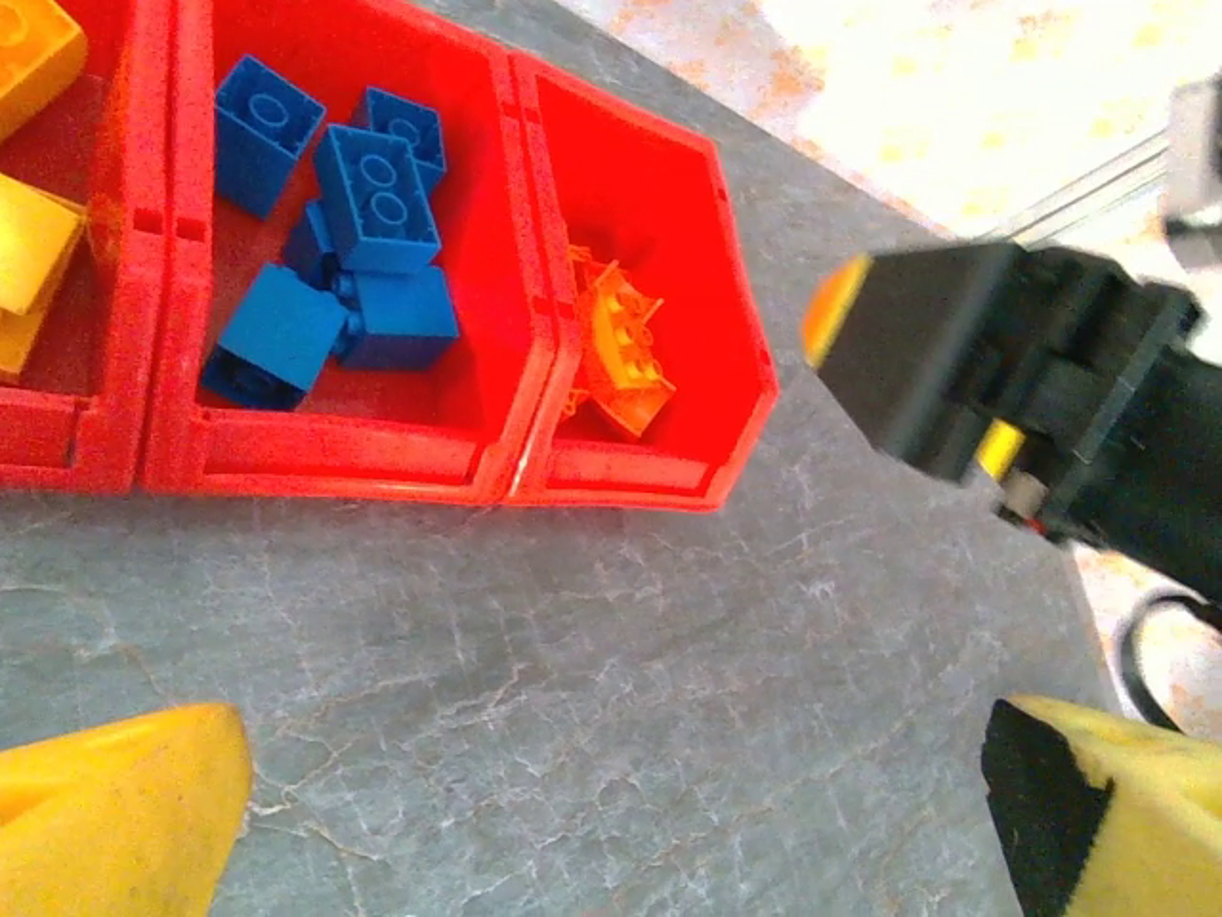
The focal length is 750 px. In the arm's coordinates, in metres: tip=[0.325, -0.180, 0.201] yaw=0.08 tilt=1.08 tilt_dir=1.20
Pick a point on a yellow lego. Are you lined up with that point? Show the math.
Yellow lego: pixel (44, 46)
Spot straight below the gripper: (225, 794)
Error right in the image ≈ -0.107 m
Error up in the image ≈ 0.209 m
Image right, in the arm's axes = (cos(yaw), sin(yaw)) = (cos(0.08), sin(0.08)) = (0.997, 0.080)
Image up, in the arm's axes = (-sin(yaw), cos(yaw)) = (-0.080, 0.997)
Move = error right × image right + error up × image up = -0.107 × (0.997, 0.080) + 0.209 × (-0.080, 0.997) = (-0.123, 0.200) m
New position = tip + move = (0.325, -0.180) + (-0.123, 0.200) = (0.202, 0.020) m
Distance to move = √((-0.123)² + 0.200²) = 0.235 m
Lined up (within 0.02 m)? 0.235 ≥ 0.02, so no
